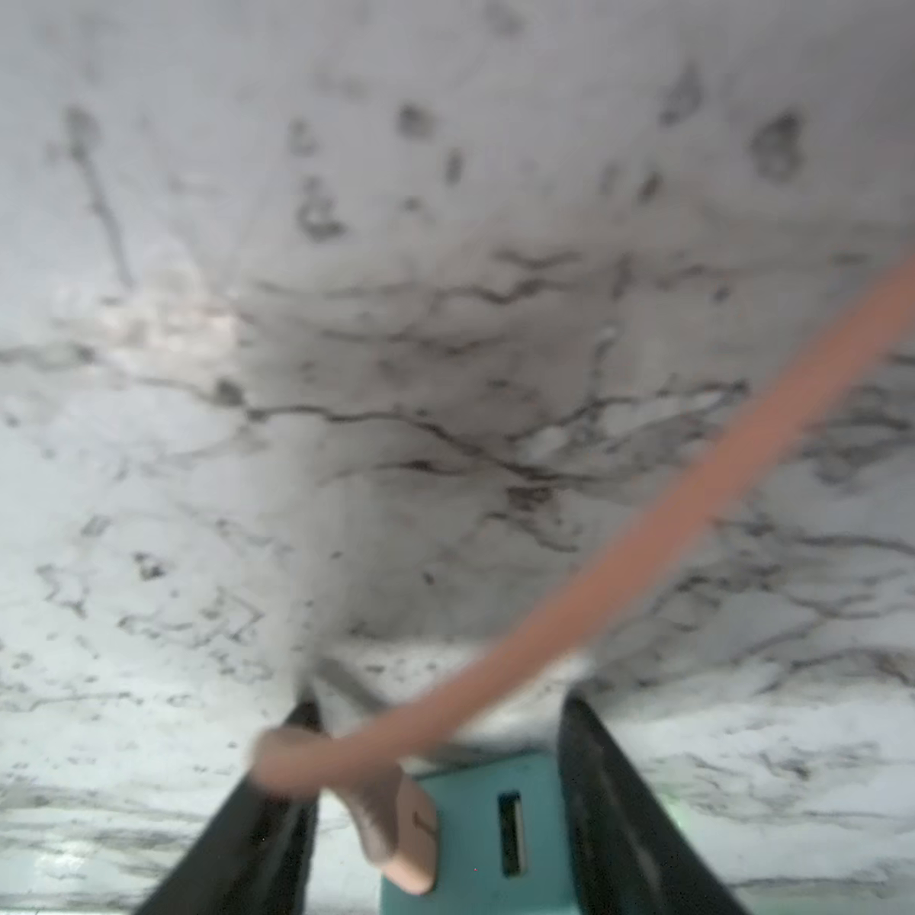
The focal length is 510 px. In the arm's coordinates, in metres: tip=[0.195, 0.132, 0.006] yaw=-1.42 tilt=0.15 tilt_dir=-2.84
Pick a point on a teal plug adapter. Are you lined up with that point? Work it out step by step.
Teal plug adapter: at (489, 824)
Going straight down, the gripper lands at: (445, 726)
Gap right in the image ≈ 0.008 m
Gap up in the image ≈ -0.014 m
Image right, in the arm's axes = (cos(yaw), sin(yaw)) = (cos(-1.42), sin(-1.42)) = (0.150, -0.989)
Image up, in the arm's axes = (-sin(yaw), cos(yaw)) = (0.989, 0.150)
Move = gap right × image right + gap up × image up = 0.008 × (0.150, -0.989) + (-0.014) × (0.989, 0.150) = (-0.013, -0.010) m
Goal = tip + move = (0.195, 0.132) + (-0.013, -0.010) = (0.182, 0.122) m
Length of the move = √((-0.013)² + (-0.010)²) = 0.016 m
Lined up (within 0.02 m)? 0.016 < 0.02, so yes
